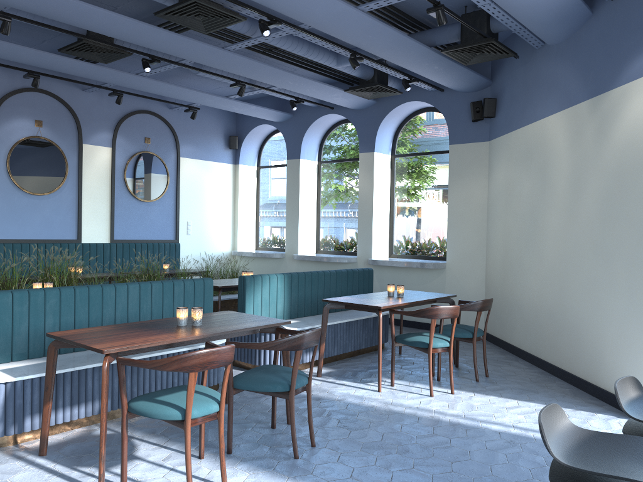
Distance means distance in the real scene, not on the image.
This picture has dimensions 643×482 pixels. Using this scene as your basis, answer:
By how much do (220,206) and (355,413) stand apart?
701 cm

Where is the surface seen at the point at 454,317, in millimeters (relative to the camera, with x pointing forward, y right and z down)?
(4872, 1167, 673)

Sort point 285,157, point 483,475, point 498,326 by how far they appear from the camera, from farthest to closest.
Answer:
point 285,157 > point 498,326 > point 483,475

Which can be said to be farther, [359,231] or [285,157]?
[285,157]

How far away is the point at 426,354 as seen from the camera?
255 inches

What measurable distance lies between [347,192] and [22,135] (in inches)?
200

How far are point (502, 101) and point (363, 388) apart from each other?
4220mm

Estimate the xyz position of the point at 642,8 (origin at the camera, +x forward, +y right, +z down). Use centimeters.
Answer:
(441, 254, -184)

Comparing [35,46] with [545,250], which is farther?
[35,46]

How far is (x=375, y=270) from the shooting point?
8752 millimetres

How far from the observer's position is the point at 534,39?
5.89 metres

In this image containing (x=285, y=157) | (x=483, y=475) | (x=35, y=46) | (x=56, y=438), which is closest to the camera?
(x=483, y=475)

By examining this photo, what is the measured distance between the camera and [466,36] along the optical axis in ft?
19.7

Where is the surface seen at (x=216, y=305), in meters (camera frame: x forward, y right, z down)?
(7.51, -1.42, 0.87)

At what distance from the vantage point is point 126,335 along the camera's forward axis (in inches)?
133

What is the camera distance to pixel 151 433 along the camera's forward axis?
3808 millimetres

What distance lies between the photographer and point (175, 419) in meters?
2.89

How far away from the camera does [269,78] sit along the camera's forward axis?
725 cm

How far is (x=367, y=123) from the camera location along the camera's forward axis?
886 cm

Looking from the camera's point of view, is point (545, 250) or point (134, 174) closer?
point (545, 250)

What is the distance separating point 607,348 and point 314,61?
525cm

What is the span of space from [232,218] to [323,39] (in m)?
5.53

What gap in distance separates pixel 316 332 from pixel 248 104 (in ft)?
20.8
